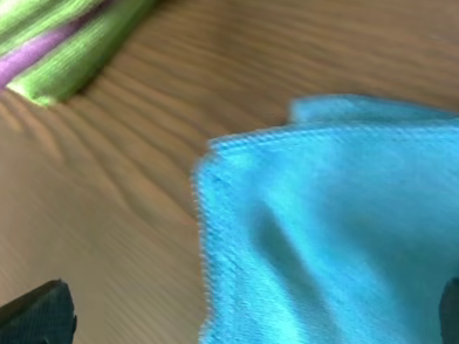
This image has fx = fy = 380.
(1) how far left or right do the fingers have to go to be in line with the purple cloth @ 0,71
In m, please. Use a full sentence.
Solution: The lateral shift required before the jaws line up with the purple cloth @ 0,71 is 0.159 meters to the left.
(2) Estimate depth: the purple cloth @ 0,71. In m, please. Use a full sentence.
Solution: The camera is separated from the purple cloth @ 0,71 by 0.238 meters.
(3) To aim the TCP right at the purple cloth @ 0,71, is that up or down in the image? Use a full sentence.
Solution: From the wrist cam's viewpoint, getting the tool on the purple cloth @ 0,71 means going up.
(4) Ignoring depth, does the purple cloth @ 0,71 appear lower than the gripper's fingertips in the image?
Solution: No.
